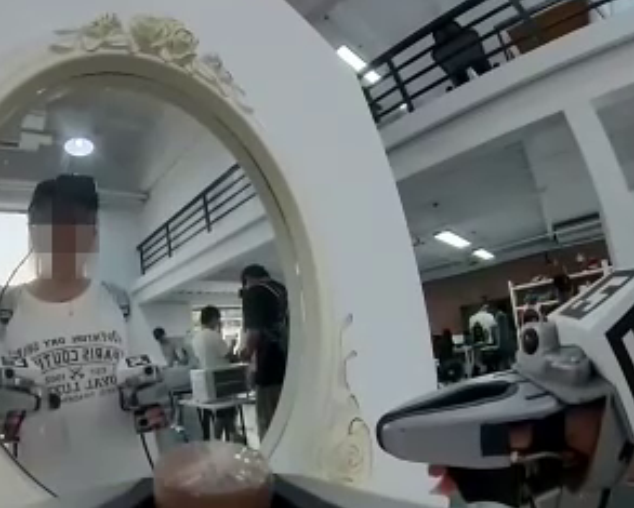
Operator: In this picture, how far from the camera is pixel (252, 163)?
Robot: Depth: 0.539m.
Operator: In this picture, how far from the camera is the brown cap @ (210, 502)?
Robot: Depth: 0.065m.
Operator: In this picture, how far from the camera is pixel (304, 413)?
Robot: Depth: 0.430m.
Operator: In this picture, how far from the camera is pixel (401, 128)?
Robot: Depth: 3.004m.
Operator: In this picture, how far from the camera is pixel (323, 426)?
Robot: Depth: 0.441m.
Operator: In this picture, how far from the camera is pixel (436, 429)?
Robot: Depth: 0.180m.
